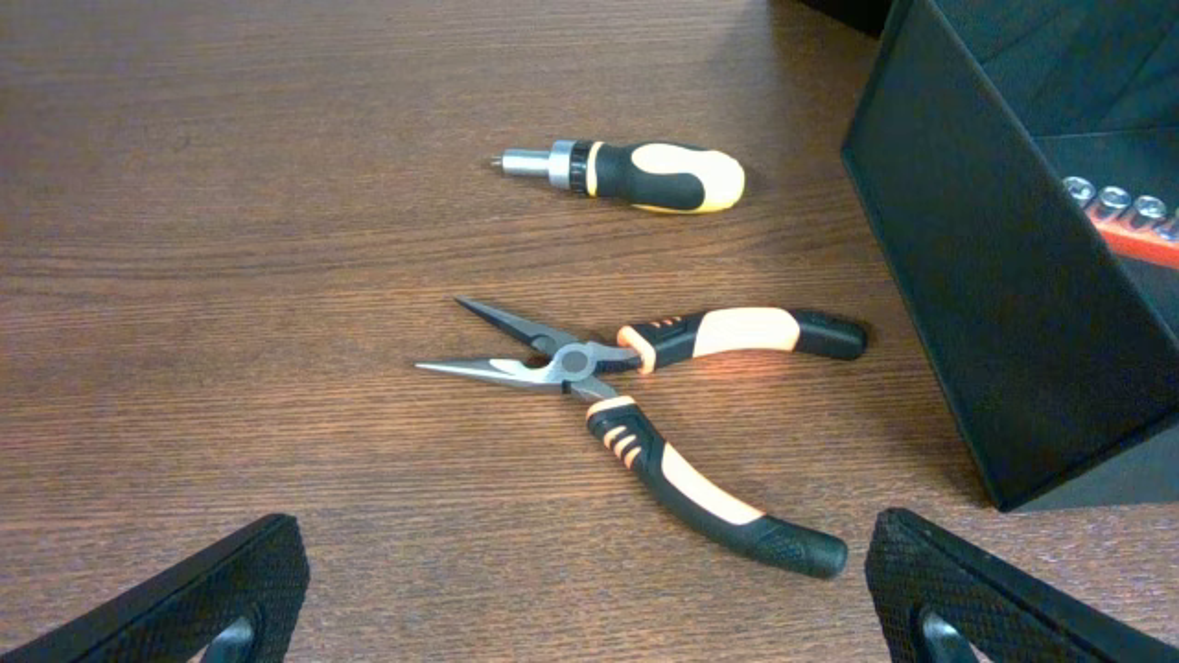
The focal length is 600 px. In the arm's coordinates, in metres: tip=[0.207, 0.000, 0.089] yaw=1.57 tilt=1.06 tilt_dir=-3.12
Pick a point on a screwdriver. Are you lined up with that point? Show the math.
Screwdriver: at (673, 177)
Going straight down, the gripper lands at: (600, 636)
Error right in the picture ≈ 0.032 m
Error up in the picture ≈ 0.170 m
Picture right, in the arm's axes = (cos(yaw), sin(yaw)) = (cos(1.57), sin(1.57)) = (0.001, 1.000)
Picture up, in the arm's axes = (-sin(yaw), cos(yaw)) = (-1.000, 0.001)
Move = error right * picture right + error up * picture up = 0.032 * (0.001, 1.000) + 0.170 * (-1.000, 0.001) = (-0.170, 0.032) m
New position = tip + move = (0.207, 0.000) + (-0.170, 0.032) = (0.037, 0.032) m
Length of the move = sqrt((-0.170)^2 + 0.032^2) = 0.173 m
Lined up (within 0.02 m)? 0.173 >= 0.02, so no
